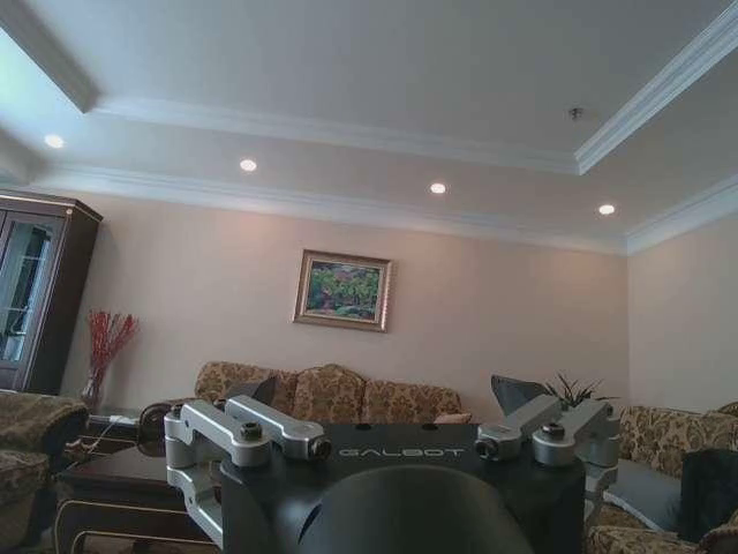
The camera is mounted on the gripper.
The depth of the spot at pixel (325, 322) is 147.5 in.
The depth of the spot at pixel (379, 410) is 130.2 in.
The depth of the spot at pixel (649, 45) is 83.1 in.
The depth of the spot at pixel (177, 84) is 108.9 in.
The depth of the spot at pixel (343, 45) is 91.0 in.
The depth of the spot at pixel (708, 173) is 116.6 in.
